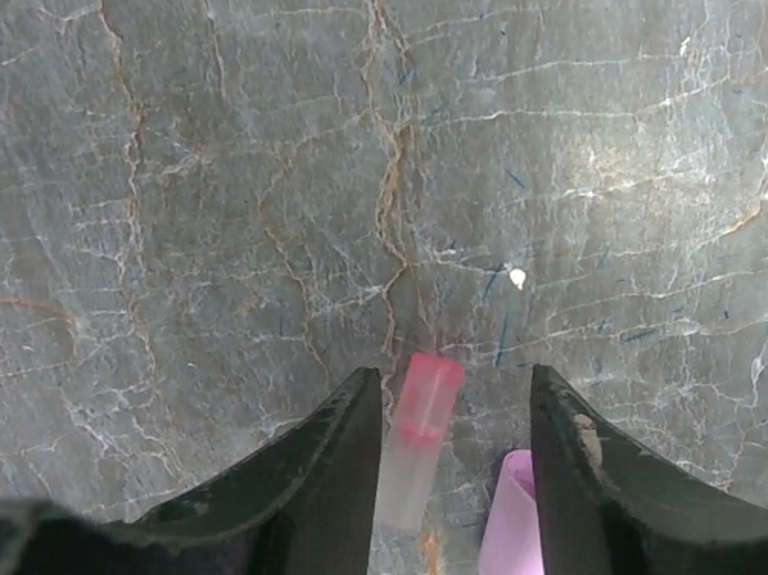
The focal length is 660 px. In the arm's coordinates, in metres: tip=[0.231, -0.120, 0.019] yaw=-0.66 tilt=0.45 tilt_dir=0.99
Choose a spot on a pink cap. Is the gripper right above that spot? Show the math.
Pink cap: at (513, 546)
Going straight down, the gripper lands at: (456, 354)
Error right in the image: about 0.014 m
Error up in the image: about -0.046 m
Image right, in the arm's axes = (cos(yaw), sin(yaw)) = (cos(-0.66), sin(-0.66)) = (0.790, -0.613)
Image up, in the arm's axes = (-sin(yaw), cos(yaw)) = (0.613, 0.790)
Move = error right * image right + error up * image up = 0.014 * (0.790, -0.613) + (-0.046) * (0.613, 0.790) = (-0.017, -0.045) m
Target = tip + move = (0.231, -0.120) + (-0.017, -0.045) = (0.214, -0.165) m
Distance to move = sqrt((-0.017)^2 + (-0.045)^2) = 0.048 m
Lined up (within 0.02 m)? 0.048 >= 0.02, so no
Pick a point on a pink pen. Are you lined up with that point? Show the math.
Pink pen: at (432, 383)
Going straight down, the gripper lands at: (456, 354)
Error right in the image: about -0.006 m
Error up in the image: about -0.006 m
Image right, in the arm's axes = (cos(yaw), sin(yaw)) = (cos(-0.66), sin(-0.66)) = (0.790, -0.613)
Image up, in the arm's axes = (-sin(yaw), cos(yaw)) = (0.613, 0.790)
Move = error right * image right + error up * image up = -0.006 * (0.790, -0.613) + (-0.006) * (0.613, 0.790) = (-0.008, -0.001) m
Target = tip + move = (0.231, -0.120) + (-0.008, -0.001) = (0.223, -0.121) m
Distance to move = sqrt((-0.008)^2 + (-0.001)^2) = 0.008 m
Lined up (within 0.02 m)? 0.008 < 0.02, so yes
